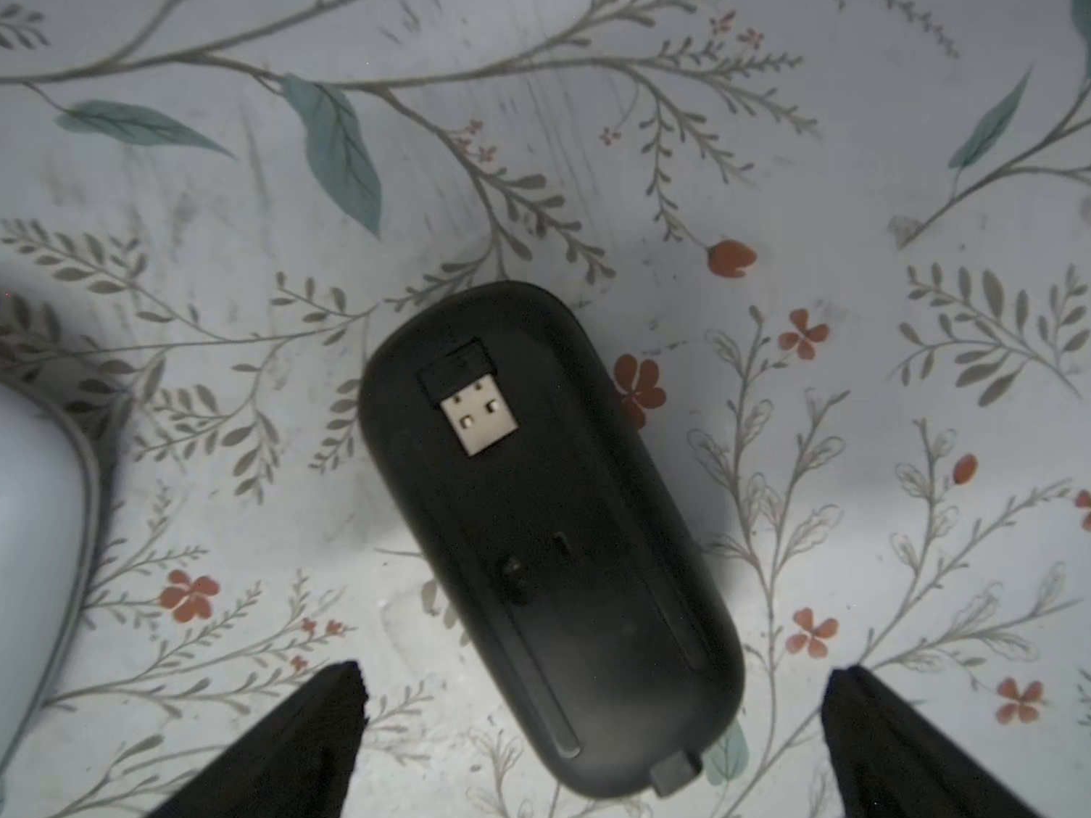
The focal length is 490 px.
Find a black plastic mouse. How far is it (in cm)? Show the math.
Pixel: (515, 465)
Opposite edges: (452, 601), (666, 490)
Apparent size = √((666 - 452)² + (601 - 490)²) = 241 px
True size ≈ 5.2 cm
Distance = focal length · true size / apparent size = 490 · 5.2 / 241 = 10.6 cm
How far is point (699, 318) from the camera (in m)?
0.13
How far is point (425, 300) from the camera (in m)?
0.12
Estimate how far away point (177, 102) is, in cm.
11.9
